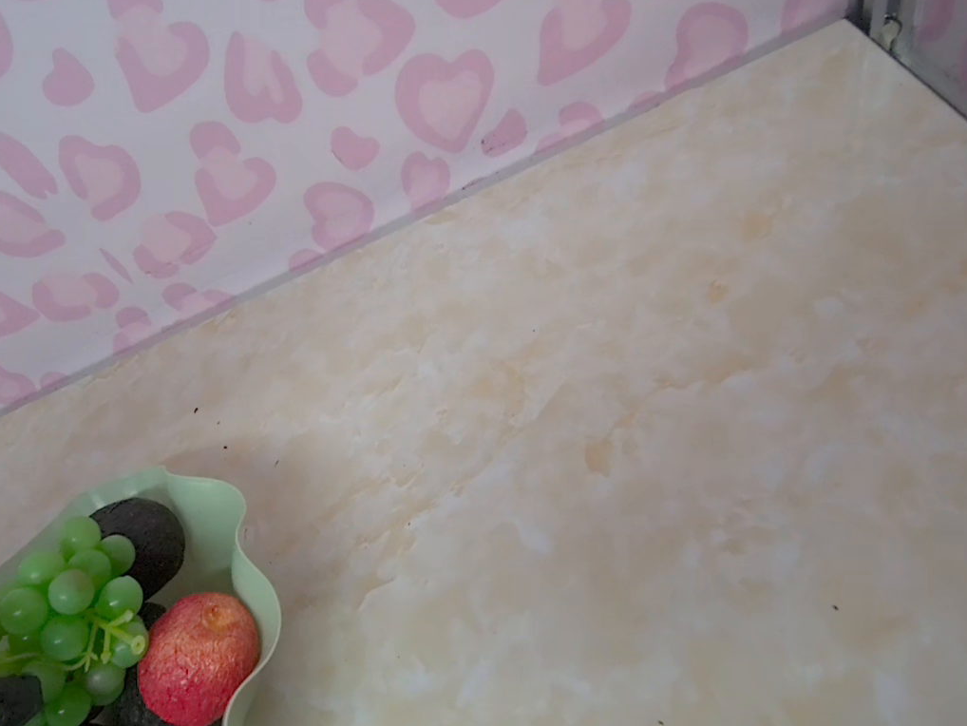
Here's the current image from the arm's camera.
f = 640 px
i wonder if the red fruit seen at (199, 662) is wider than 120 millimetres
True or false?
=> false
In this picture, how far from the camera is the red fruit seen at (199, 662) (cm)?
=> 29.0 centimetres
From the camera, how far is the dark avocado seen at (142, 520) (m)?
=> 0.335 metres
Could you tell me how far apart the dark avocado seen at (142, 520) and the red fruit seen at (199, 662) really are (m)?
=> 0.083 metres
